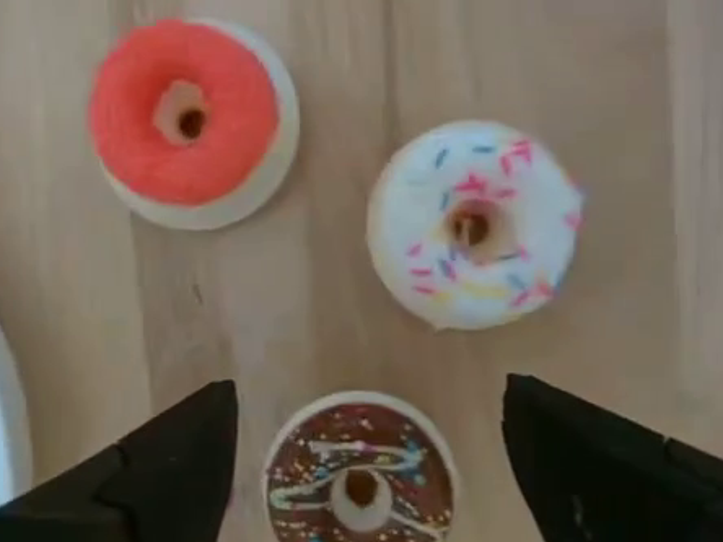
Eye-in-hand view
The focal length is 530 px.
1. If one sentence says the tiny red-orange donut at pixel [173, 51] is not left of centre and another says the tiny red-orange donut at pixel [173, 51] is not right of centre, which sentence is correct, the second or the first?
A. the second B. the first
A. the second
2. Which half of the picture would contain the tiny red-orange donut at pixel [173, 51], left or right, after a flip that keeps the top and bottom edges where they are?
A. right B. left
A. right
